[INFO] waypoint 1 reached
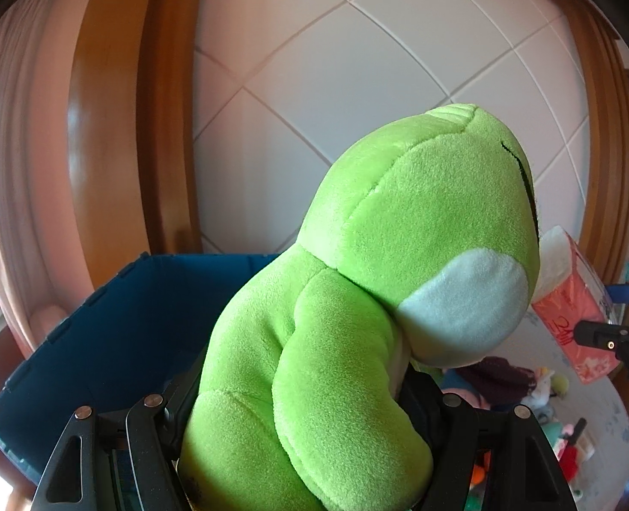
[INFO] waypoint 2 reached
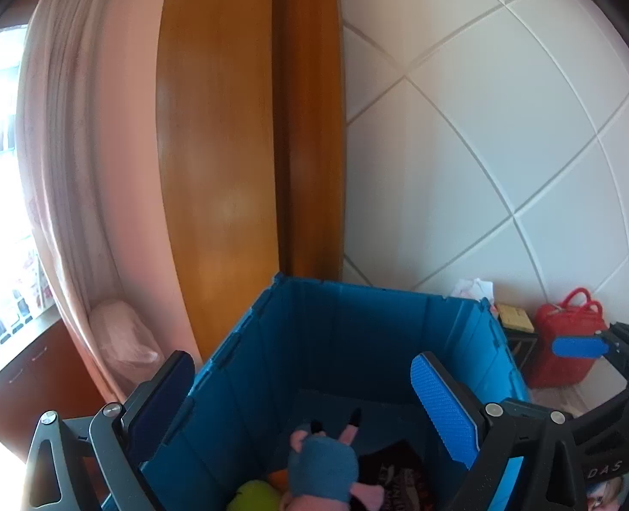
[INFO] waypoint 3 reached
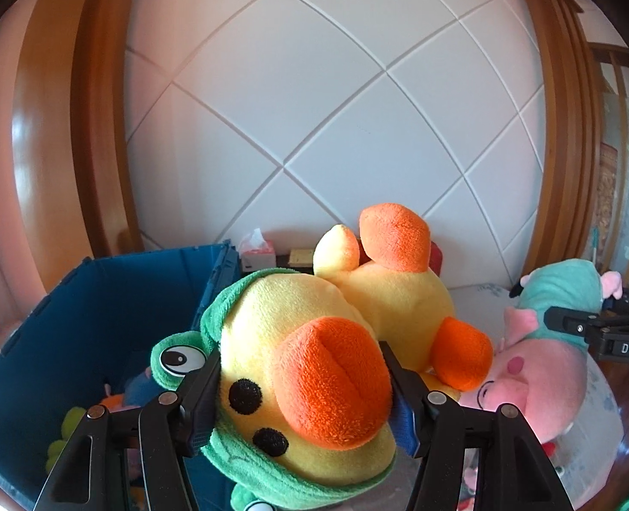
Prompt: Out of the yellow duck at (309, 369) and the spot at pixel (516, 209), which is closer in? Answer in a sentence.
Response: Out of the yellow duck at (309, 369) and the spot at pixel (516, 209), closest to the camera is the yellow duck at (309, 369).

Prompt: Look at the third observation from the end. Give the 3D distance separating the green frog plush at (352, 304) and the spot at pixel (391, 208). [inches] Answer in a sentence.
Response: The Euclidean distance from the green frog plush at (352, 304) to the spot at pixel (391, 208) measures 1.2 inches.

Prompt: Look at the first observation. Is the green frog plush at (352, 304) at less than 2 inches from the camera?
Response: No.

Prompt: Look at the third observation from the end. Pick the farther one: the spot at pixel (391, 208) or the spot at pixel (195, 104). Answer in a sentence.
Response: Ranking the spot at pixel (391, 208) and the spot at pixel (195, 104) by depth, the farther comes out as the spot at pixel (195, 104).

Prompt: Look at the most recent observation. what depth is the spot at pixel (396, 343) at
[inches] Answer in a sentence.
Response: The distance from the camera to the spot at pixel (396, 343) is 4.6 inches.

